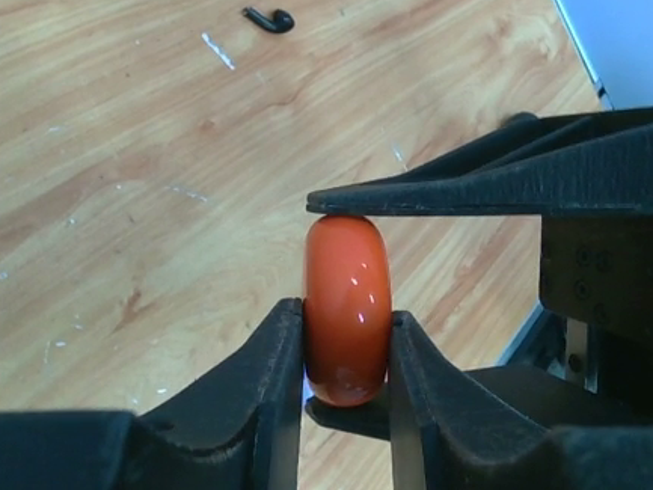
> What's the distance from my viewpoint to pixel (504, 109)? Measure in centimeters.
About 50.5 cm from the camera.
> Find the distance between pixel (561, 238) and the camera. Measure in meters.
It's roughly 0.175 m from the lens.
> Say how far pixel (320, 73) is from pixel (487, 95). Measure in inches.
Approximately 6.9 in.
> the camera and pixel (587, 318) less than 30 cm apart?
Yes
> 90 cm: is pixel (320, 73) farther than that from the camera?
No
